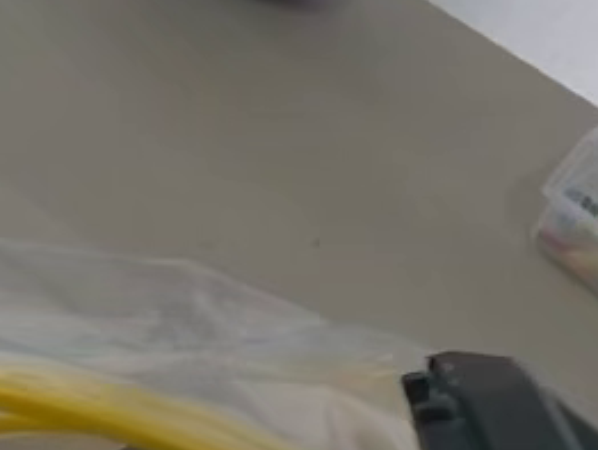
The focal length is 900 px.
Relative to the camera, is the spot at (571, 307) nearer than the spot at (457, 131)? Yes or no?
yes

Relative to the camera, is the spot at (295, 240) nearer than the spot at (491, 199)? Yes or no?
yes

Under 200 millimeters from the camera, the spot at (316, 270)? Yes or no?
no

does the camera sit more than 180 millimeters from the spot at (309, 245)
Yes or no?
yes

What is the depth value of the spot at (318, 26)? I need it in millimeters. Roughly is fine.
approximately 478 millimeters

